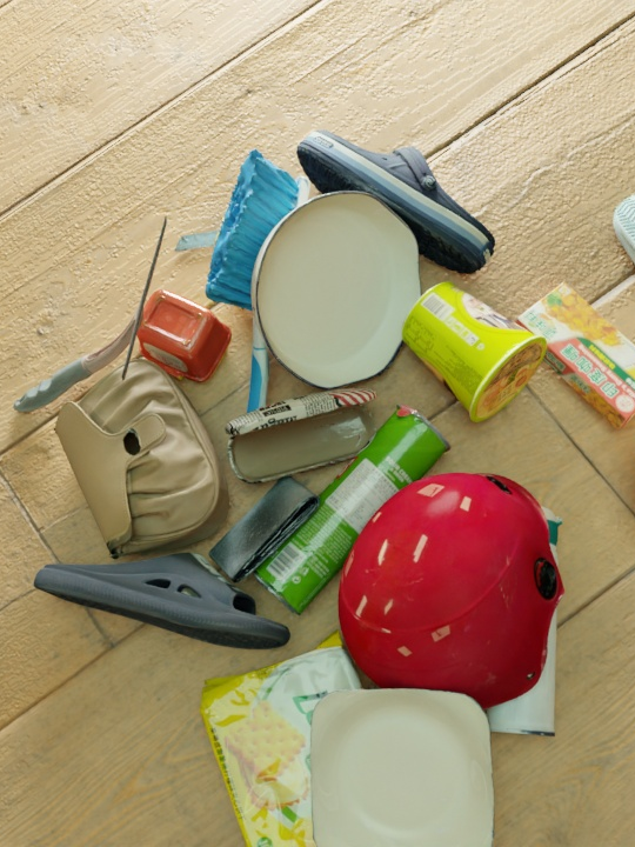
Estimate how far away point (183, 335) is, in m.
1.132
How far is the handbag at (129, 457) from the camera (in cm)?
112.9
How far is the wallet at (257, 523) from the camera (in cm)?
110.5
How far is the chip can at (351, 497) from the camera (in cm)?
110.5
